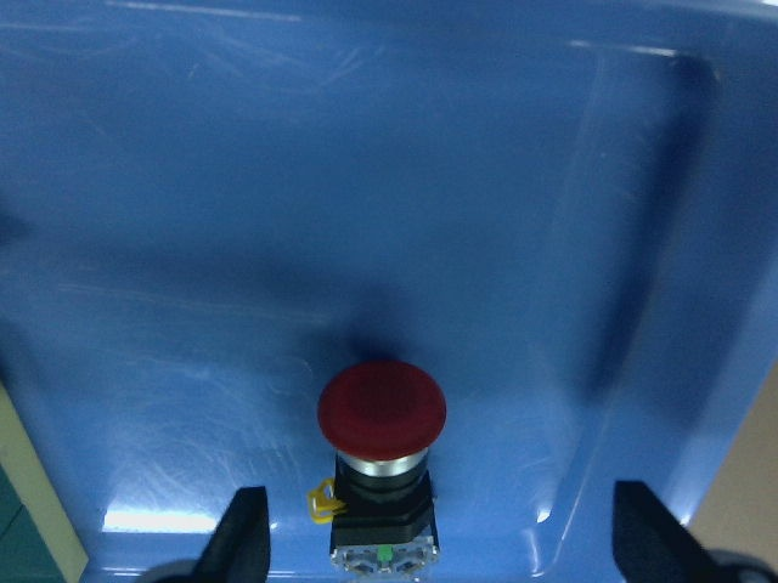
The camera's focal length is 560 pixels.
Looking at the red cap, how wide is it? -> Around 3.8cm across.
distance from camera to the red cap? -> Around 16.8cm.
